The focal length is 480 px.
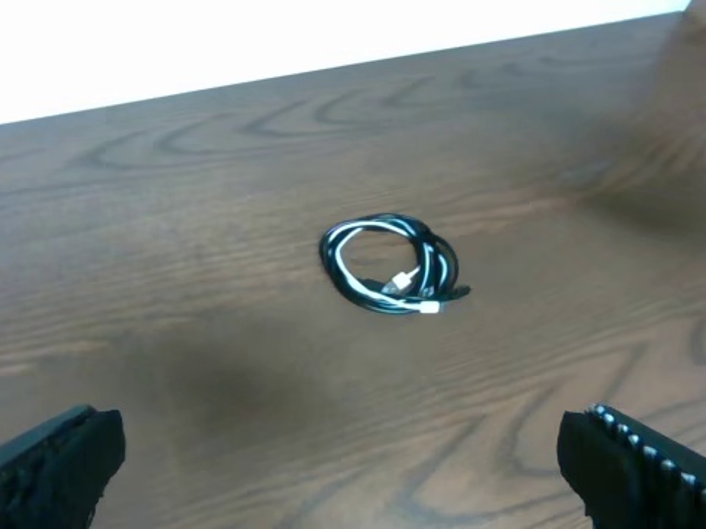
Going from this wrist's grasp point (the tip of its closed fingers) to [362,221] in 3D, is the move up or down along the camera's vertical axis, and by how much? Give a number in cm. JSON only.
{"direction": "up", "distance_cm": 7.9}

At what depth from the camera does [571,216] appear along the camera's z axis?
22.38 inches

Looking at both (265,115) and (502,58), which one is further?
(502,58)

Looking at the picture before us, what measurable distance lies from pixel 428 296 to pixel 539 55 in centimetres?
53.9

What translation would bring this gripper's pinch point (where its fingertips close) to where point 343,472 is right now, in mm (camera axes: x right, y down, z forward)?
(-5, 131, 283)

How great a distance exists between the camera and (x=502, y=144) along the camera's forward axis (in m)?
0.635

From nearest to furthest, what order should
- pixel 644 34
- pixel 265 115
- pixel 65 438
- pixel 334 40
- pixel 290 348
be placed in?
pixel 65 438 < pixel 290 348 < pixel 265 115 < pixel 334 40 < pixel 644 34

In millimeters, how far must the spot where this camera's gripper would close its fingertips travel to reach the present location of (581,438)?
49

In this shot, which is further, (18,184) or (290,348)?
(18,184)

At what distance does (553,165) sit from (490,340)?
0.286m

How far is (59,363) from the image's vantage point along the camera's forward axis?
40.6 centimetres

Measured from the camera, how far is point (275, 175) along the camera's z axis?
1.847 feet

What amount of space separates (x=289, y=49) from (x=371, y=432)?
51.8 cm

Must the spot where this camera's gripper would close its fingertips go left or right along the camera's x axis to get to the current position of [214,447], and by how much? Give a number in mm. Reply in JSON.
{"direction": "left", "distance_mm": 109}

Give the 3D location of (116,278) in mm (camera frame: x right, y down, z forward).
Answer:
(-231, 14, 461)

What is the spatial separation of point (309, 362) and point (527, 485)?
0.676 ft

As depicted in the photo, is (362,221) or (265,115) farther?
(265,115)

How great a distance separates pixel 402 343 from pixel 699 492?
38.6cm

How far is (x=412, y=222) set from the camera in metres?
0.520

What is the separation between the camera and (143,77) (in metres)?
0.601

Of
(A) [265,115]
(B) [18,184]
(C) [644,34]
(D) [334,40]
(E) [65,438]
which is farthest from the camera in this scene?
(C) [644,34]

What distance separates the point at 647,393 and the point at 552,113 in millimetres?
415

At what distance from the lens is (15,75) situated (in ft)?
1.766

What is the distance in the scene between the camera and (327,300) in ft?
1.540

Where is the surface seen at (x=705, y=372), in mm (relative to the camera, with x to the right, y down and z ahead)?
(340, 104, 462)

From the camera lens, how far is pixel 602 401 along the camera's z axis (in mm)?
434

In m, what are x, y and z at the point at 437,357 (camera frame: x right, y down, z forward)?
(0.078, 0.086, 0.444)
